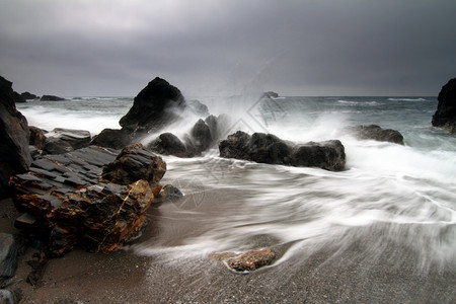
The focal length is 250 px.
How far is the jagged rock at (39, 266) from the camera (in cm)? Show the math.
Endpoints: (41, 251), (30, 284)
Real span ≈ 32.6 cm
Span in pixels = √((41 - 30)² + (284 - 251)²) = 35 px
Depth = focal length × real span / span in pixels = 250 × 32.6 / 35 = 232.9 cm
